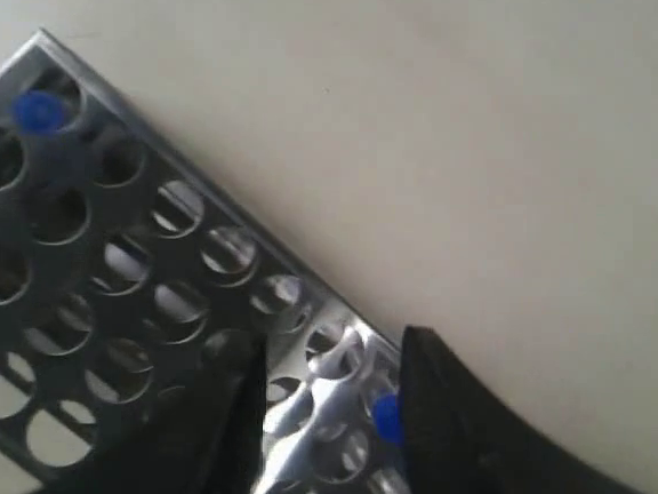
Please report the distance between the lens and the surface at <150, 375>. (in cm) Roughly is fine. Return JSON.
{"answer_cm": 20}

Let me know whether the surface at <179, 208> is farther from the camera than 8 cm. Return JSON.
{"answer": true}

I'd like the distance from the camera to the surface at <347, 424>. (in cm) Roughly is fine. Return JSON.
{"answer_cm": 21}

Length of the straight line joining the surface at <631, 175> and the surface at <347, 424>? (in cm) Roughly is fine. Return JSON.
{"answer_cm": 22}

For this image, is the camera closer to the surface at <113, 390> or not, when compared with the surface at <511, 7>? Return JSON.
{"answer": true}

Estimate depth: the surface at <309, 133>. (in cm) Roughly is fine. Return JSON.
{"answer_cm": 28}

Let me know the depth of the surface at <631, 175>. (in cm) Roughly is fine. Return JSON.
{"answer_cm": 31}

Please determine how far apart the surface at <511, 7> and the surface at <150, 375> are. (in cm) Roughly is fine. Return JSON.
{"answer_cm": 26}

